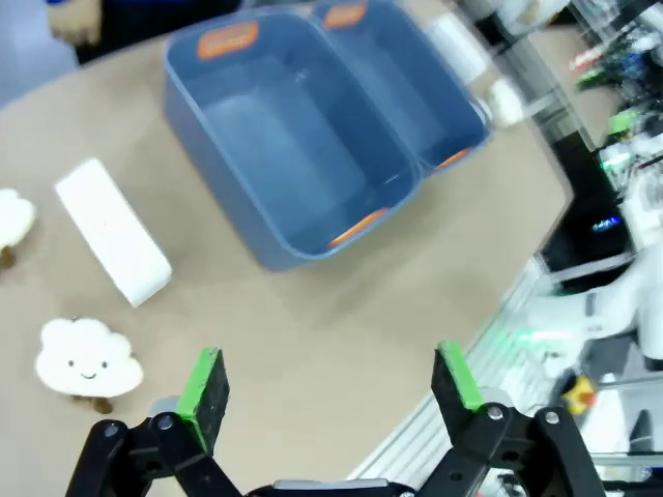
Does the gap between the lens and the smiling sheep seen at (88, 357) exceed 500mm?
No.

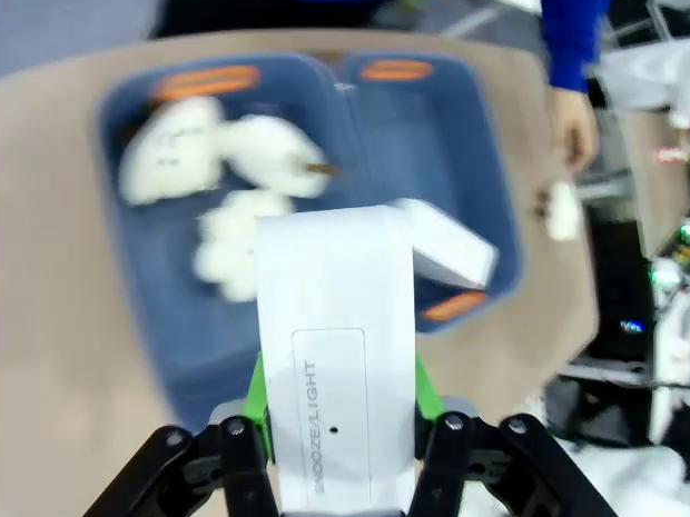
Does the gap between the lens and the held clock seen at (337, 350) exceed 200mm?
No.

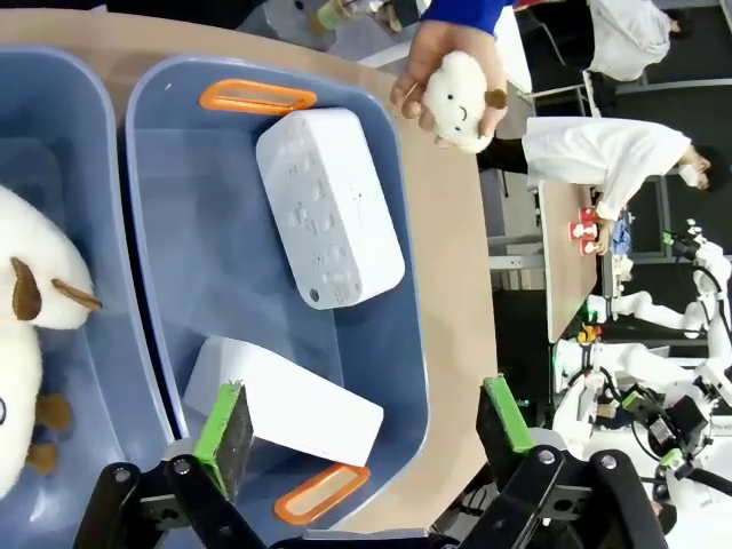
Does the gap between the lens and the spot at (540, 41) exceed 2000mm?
Yes.

